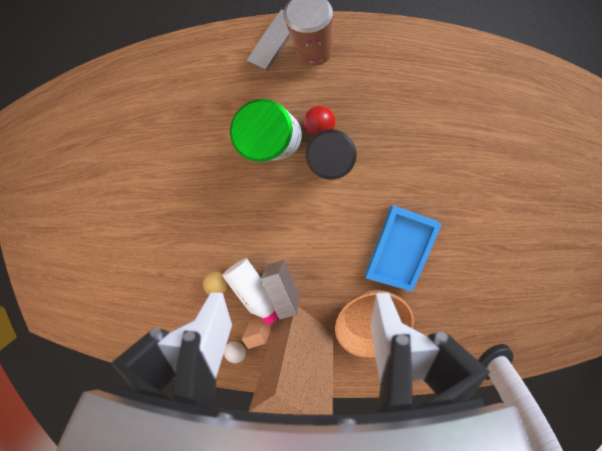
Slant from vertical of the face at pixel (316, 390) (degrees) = 0
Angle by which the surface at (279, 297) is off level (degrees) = 0
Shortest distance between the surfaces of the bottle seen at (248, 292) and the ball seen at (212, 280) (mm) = 6
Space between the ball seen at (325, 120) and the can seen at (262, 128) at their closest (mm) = 7
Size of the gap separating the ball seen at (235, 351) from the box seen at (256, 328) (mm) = 40
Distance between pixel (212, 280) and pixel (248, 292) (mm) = 66
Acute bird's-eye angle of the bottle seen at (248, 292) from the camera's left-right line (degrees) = 57
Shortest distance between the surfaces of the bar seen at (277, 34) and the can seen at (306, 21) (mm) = 18
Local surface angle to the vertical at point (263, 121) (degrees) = 90
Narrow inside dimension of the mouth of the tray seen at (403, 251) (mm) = 67
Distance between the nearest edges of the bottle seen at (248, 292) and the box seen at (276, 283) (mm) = 7
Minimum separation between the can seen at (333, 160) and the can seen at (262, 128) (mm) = 21
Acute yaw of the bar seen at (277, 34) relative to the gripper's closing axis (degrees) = 58
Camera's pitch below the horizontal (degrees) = 75
